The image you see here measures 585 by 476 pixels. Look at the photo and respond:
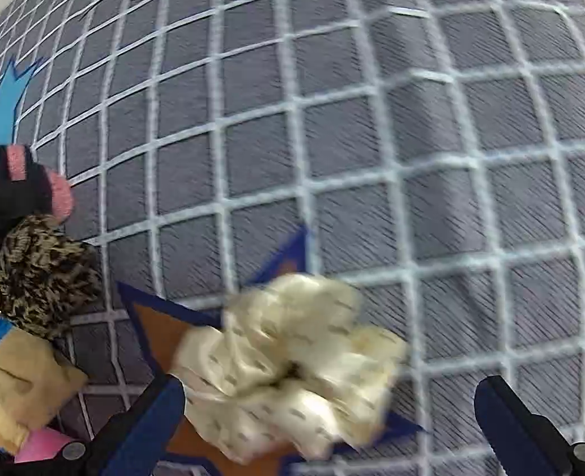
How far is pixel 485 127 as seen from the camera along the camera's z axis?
0.160 metres

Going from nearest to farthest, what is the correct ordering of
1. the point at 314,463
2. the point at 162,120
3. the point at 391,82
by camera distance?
the point at 314,463
the point at 391,82
the point at 162,120

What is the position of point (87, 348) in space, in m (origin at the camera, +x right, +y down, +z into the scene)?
(-0.136, 0.067, 0.192)

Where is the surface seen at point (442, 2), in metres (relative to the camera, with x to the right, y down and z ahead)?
(0.092, -0.158, 0.175)

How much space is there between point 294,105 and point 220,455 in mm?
201

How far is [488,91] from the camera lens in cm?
16.1

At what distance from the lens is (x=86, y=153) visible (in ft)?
0.700

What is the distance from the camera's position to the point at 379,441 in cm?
15.1

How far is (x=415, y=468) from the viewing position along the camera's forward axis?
144 mm

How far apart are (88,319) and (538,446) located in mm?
235

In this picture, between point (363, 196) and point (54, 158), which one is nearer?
point (363, 196)

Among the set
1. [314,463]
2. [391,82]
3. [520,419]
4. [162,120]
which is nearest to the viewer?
[520,419]

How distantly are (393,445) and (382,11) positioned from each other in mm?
256

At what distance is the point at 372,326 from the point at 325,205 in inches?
2.54

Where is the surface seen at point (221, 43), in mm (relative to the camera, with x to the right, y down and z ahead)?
(-50, -131, 205)

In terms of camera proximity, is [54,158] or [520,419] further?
[54,158]

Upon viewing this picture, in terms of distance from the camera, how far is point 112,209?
0.201 meters

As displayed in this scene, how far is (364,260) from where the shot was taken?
0.550 feet

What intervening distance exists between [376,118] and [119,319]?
0.187 meters

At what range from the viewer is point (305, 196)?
0.178m

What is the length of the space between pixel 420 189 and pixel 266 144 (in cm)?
8.5

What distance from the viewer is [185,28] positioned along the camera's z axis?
21.4cm
